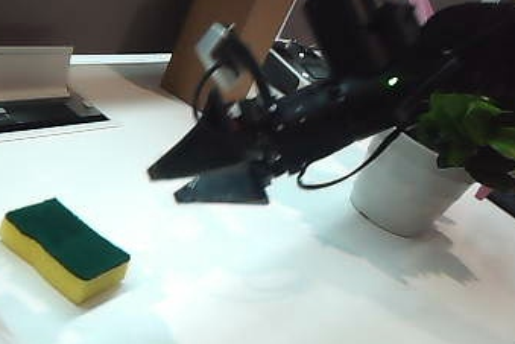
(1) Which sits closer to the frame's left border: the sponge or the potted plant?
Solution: the sponge
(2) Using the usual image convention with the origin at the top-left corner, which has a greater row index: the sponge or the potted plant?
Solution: the sponge
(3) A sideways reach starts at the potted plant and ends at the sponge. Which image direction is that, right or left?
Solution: left
